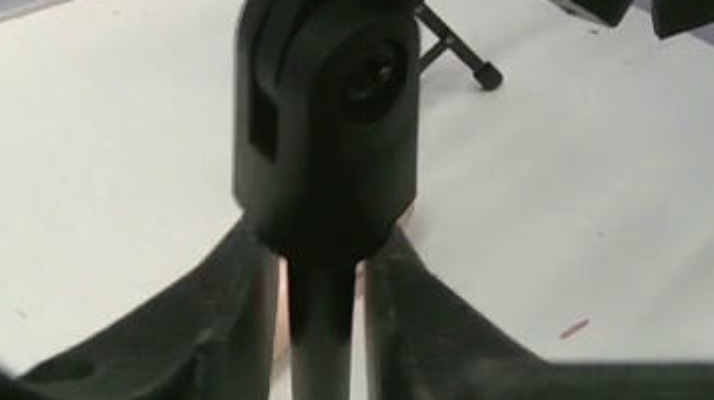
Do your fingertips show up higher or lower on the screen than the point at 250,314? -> higher
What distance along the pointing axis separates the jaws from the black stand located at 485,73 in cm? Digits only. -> 29.7
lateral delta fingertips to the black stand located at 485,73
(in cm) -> right by 9.7
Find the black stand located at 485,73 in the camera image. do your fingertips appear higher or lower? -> lower
